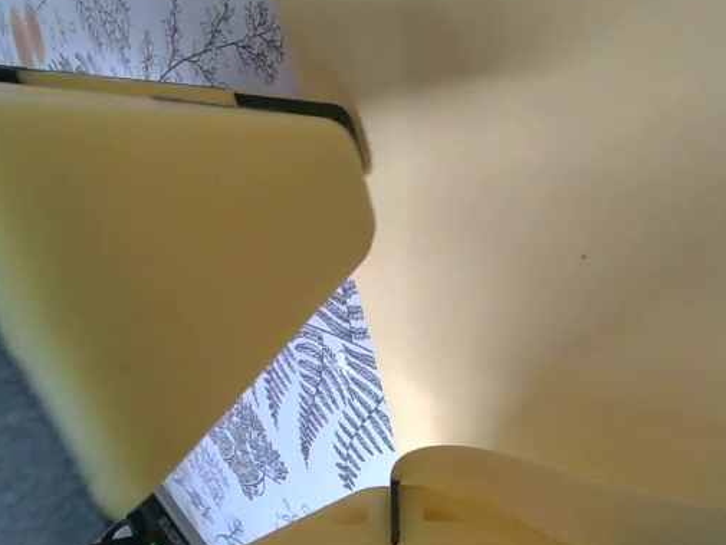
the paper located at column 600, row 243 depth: 7.7 cm.
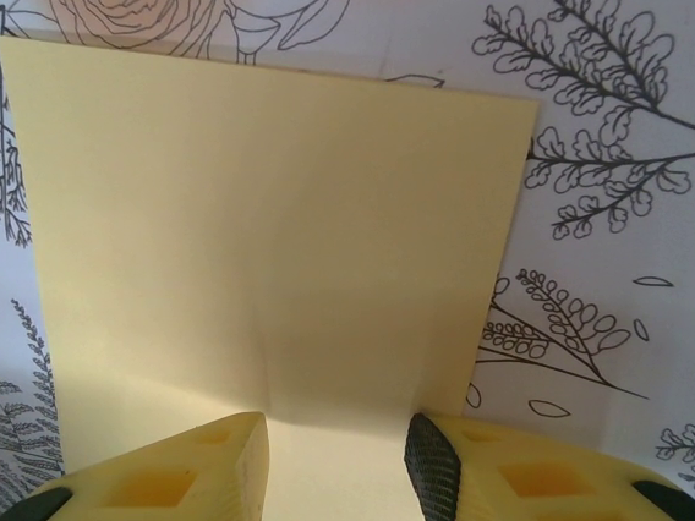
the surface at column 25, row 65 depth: 8.8 cm.
